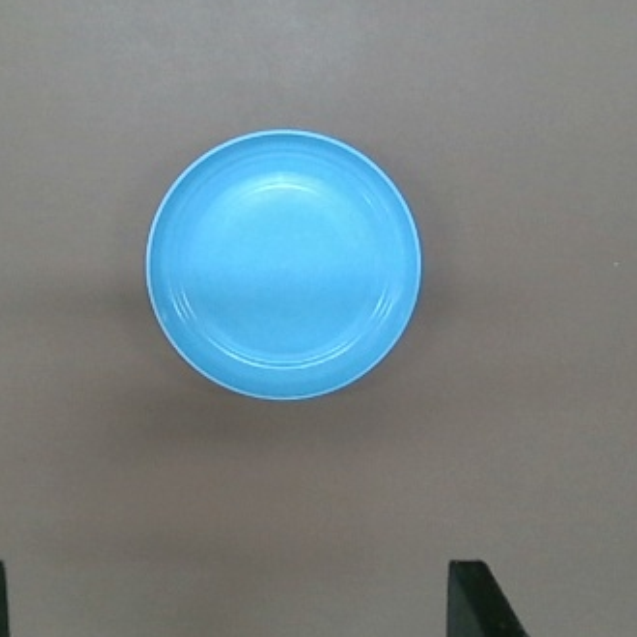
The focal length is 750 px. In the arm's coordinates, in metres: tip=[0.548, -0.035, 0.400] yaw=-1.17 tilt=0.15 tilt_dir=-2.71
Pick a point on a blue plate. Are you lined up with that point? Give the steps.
Blue plate: pixel (284, 246)
Going straight down, the gripper lands at: (259, 249)
Gap right in the image: about 0.018 m
Gap up in the image: about 0.002 m
Image right, in the arm's axes = (cos(yaw), sin(yaw)) = (cos(-1.17), sin(-1.17)) = (0.390, -0.921)
Image up, in the arm's axes = (-sin(yaw), cos(yaw)) = (0.921, 0.390)
Move = gap right * image right + gap up * image up = 0.018 * (0.390, -0.921) + 0.002 * (0.921, 0.390) = (0.009, -0.016) m
Goal = tip + move = (0.548, -0.035) + (0.009, -0.016) = (0.557, -0.051) m
Distance to move = sqrt(0.009^2 + (-0.016)^2) = 0.018 m
Lined up (within 0.02 m)? 0.018 < 0.02, so yes
